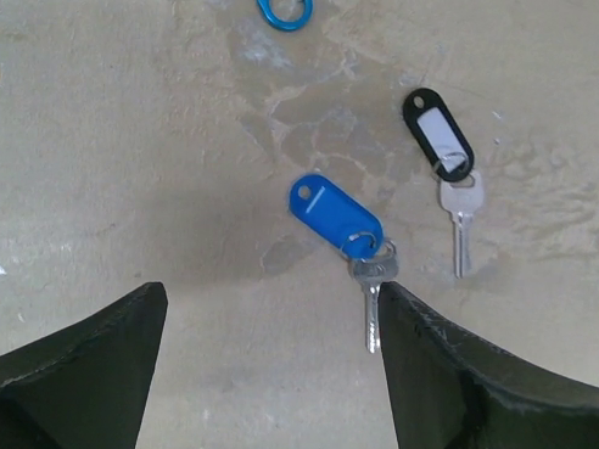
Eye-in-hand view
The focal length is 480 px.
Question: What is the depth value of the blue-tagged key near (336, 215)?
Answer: It's about 0.211 m away.

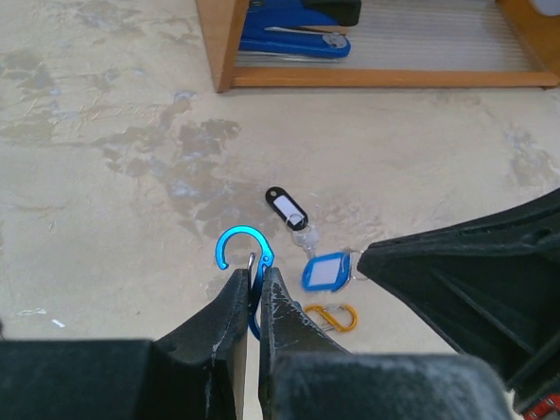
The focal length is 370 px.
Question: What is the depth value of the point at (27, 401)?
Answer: It's about 0.029 m away.

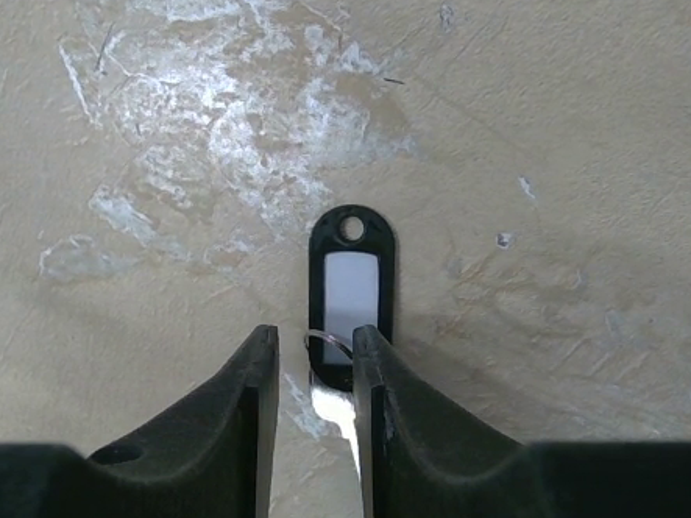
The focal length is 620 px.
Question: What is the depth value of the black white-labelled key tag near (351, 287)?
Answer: It's about 0.160 m away.

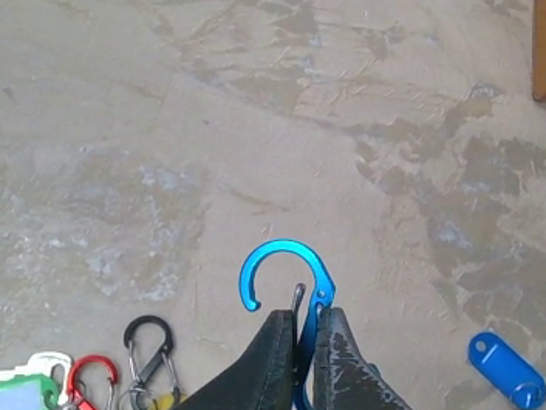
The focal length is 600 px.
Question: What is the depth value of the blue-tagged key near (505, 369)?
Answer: It's about 0.303 m away.

